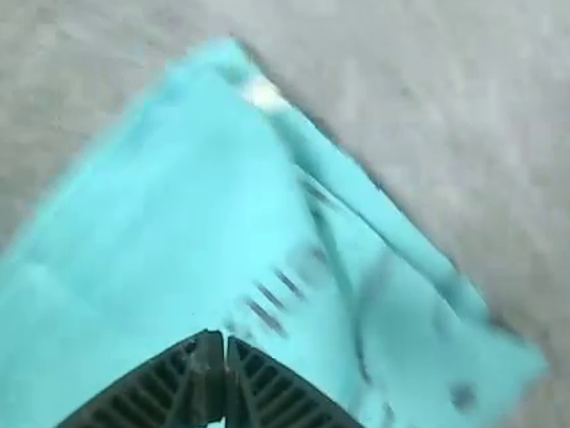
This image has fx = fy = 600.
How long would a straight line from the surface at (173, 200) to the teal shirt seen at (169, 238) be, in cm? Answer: 1.3
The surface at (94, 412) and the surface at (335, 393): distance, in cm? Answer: 13.4
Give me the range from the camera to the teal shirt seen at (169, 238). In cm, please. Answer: 21.2
